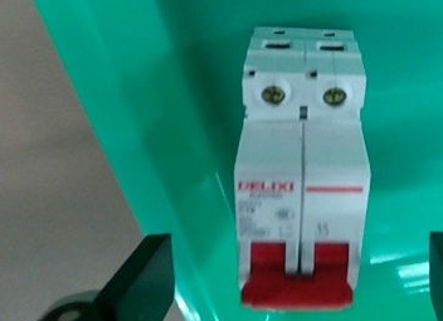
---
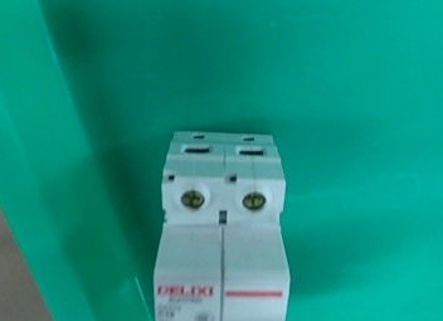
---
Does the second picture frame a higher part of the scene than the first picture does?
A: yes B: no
A

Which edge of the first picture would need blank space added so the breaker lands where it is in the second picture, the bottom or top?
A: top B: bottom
A

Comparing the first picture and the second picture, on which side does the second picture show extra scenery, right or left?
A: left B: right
B

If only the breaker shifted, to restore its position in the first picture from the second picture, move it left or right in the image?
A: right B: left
A

